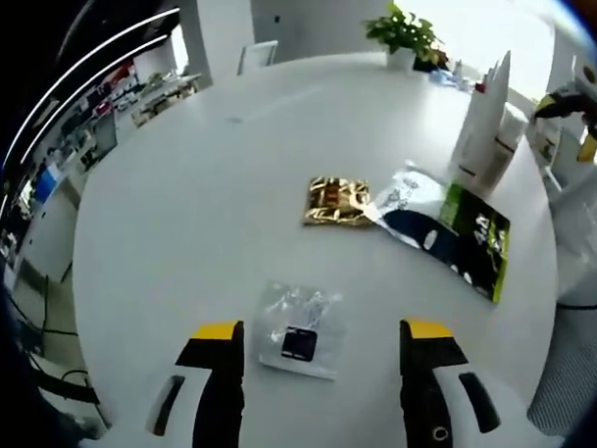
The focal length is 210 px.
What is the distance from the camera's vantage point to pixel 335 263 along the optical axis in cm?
16.1

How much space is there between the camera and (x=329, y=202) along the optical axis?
0.199m

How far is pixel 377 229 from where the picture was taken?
0.571 feet

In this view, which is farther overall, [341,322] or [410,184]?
[410,184]

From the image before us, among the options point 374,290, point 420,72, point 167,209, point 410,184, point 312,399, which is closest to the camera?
point 312,399

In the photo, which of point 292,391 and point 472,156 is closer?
point 292,391

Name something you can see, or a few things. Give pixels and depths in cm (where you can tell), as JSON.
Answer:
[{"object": "white table", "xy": [196, 188], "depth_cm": 24.4}, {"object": "small clear sachet", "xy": [299, 330]}]

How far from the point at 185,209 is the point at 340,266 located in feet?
0.617

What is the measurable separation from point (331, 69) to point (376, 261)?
801 millimetres

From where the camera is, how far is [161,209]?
232 millimetres

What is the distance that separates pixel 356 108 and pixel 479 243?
0.320 metres

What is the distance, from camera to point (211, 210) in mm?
215

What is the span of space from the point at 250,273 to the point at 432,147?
299 millimetres

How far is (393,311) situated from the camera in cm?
13.0

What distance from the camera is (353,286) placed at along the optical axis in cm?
14.7

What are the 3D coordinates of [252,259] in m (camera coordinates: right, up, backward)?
(-0.039, -0.030, -0.172)

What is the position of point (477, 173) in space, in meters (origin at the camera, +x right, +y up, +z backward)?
(0.195, 0.060, -0.160)

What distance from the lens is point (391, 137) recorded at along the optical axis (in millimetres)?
269
